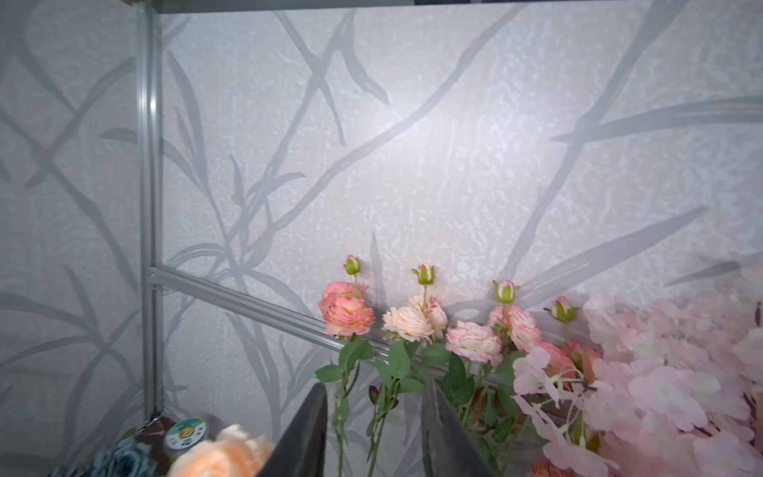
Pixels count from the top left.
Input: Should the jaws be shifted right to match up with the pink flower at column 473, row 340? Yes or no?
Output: yes
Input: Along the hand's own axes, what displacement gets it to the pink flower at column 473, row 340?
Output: right by 0.135 meters, down by 0.189 meters, forward by 0.208 meters
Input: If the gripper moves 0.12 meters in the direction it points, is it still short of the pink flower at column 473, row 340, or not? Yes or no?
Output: yes
